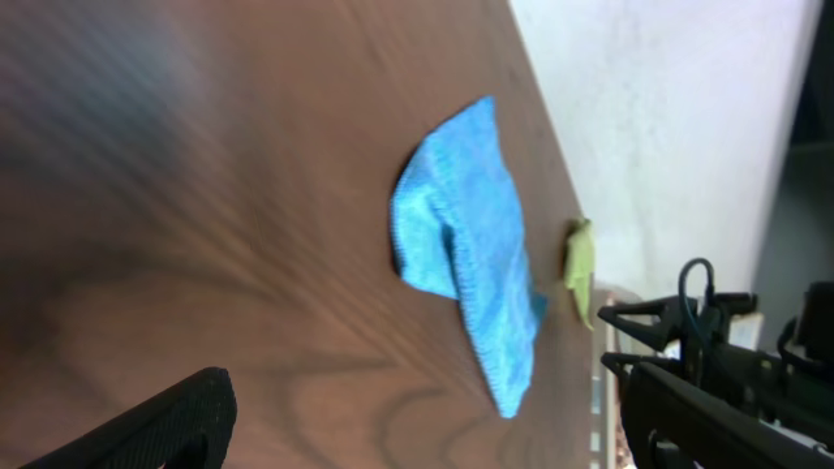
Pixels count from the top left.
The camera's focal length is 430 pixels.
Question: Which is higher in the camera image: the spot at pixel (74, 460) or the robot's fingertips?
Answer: The robot's fingertips

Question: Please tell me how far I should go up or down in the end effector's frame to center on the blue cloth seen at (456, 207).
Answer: 0.074 m down

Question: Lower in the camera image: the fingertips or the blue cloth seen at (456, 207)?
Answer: The fingertips

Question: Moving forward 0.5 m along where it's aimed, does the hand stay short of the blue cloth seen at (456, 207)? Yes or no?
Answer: No

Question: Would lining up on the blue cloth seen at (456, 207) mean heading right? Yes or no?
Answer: Yes

